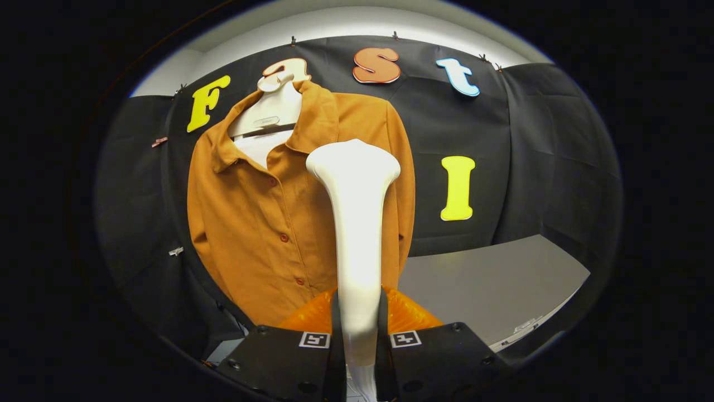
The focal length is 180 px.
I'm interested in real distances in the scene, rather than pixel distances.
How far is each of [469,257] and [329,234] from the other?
13.65 inches

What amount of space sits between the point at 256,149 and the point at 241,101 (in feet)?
0.395

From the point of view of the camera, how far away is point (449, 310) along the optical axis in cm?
23.9

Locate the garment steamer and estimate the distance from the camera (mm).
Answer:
(357, 223), 124 mm

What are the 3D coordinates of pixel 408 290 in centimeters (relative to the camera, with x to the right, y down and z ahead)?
(8.9, 17.9, 31.0)

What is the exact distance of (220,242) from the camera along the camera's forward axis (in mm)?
255

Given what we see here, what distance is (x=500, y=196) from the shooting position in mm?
747

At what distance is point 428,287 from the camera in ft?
1.016

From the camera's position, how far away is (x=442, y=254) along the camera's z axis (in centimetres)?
40.6

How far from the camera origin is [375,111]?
0.240 metres

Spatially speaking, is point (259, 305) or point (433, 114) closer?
point (259, 305)

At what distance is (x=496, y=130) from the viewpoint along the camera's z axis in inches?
24.63

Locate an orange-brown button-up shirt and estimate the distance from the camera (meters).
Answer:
(262, 223), 0.257 meters

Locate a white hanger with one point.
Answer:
(270, 111)

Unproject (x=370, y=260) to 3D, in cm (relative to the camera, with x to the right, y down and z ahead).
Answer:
(0.6, 4.0, 11.9)

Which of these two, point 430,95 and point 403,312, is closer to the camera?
point 403,312

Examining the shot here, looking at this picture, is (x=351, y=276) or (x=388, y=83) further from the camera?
(x=388, y=83)

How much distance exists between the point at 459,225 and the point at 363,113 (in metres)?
0.745

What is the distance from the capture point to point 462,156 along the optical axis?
666 millimetres

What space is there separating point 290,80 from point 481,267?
0.583 m
